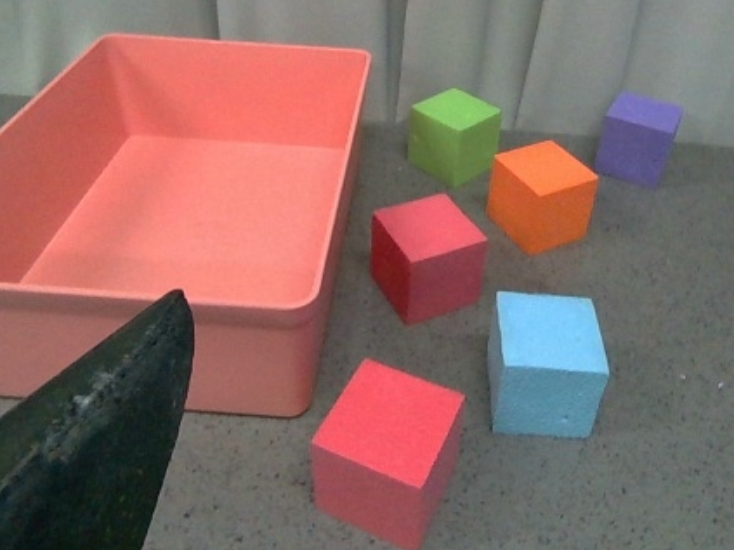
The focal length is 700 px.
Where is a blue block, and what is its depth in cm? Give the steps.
Pixel: (547, 358)
Endpoints: (544, 433), (552, 295)
Apparent size = √((552 - 544)² + (433 - 295)²) = 138 px
Actual size ≈ 8.2 cm
Depth = focal length · actual size / apparent size = 700 · 8.2 / 138 = 41.6 cm
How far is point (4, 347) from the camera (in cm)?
37.9
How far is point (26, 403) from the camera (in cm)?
7.4
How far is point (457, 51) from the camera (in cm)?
69.0
